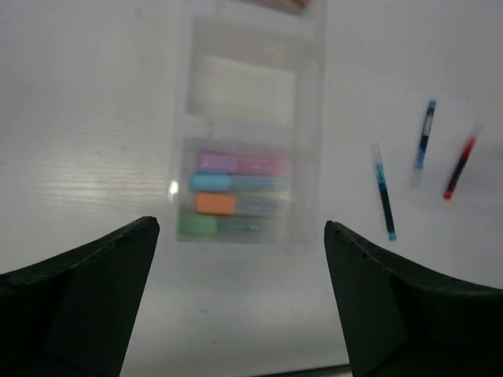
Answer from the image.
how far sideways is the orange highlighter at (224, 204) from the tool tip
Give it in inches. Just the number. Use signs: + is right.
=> -1.0
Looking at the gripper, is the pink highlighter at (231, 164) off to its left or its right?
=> left
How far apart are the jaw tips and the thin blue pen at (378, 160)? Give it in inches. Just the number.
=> 13.7
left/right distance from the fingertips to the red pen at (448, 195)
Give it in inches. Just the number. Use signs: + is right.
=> +12.1
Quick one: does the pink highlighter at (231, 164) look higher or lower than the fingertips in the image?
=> higher
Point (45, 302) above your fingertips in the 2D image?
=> no
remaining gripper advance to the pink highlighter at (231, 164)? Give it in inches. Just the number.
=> 6.6
